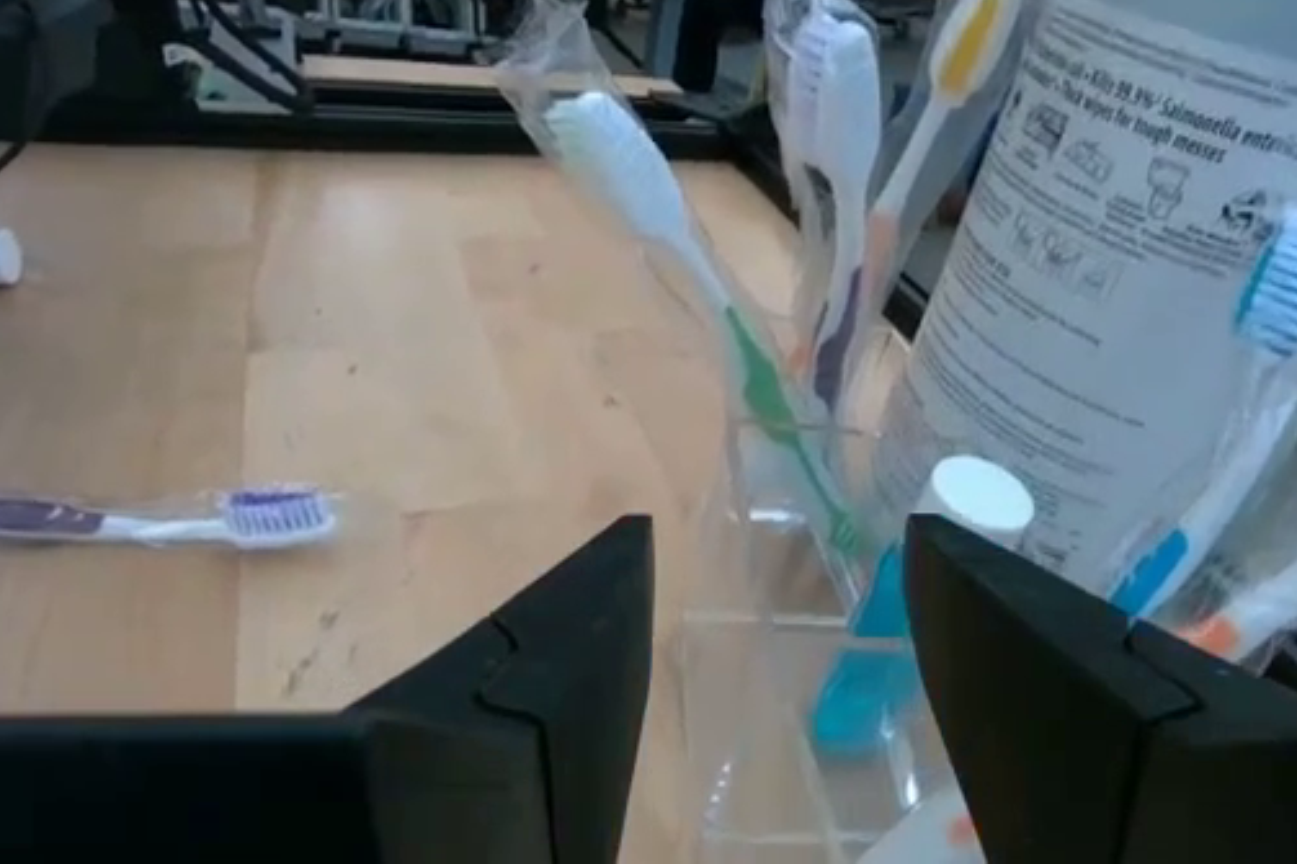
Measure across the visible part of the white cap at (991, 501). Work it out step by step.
Actual span ≈ 2.2 cm
Endpoints: (929, 478), (1033, 518)
Span in the image = √((1033 - 929)² + (518 - 478)²) = 111 px
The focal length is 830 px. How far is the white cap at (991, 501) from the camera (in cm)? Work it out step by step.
Depth = focal length · actual span / span in the image = 830 · 2.2 / 111 = 16.5 cm
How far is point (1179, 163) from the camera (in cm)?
17.5
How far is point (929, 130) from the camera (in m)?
0.190
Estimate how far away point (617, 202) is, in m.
0.152
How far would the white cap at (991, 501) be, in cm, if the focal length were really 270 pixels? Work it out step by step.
Depth = focal length · actual span / span in the image = 270 · 2.2 / 111 = 5.4 cm
